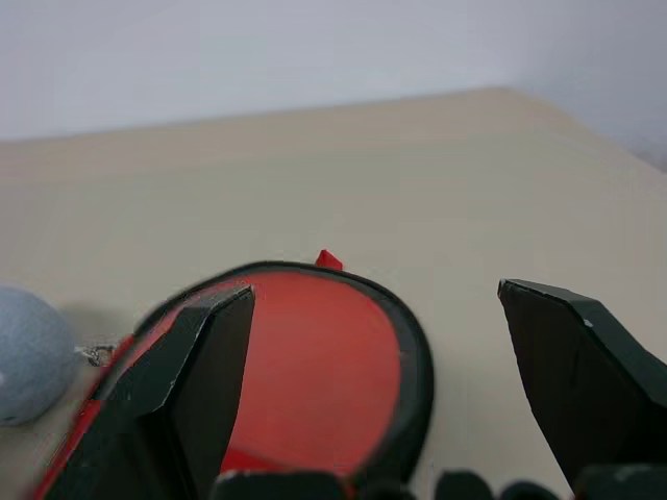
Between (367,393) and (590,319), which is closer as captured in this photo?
(590,319)

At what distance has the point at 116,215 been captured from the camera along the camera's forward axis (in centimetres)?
39.2

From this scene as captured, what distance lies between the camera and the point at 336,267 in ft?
0.928

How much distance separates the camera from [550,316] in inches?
3.15

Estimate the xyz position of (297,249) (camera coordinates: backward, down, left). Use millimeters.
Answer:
(-317, 0, 23)

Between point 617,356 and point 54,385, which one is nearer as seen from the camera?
point 617,356

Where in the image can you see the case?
(313, 353)

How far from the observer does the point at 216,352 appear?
75 mm

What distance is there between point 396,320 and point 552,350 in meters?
0.156

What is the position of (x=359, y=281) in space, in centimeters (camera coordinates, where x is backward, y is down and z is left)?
(-25.9, 2.0, -1.9)

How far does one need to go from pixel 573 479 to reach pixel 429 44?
25.29 inches

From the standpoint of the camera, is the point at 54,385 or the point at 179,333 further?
the point at 54,385

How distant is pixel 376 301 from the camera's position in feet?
0.803

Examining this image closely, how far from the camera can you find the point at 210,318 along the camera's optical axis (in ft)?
0.247

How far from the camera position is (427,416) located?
0.631ft

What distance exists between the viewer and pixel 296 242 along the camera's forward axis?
0.326 meters

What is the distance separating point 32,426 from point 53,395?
16 mm
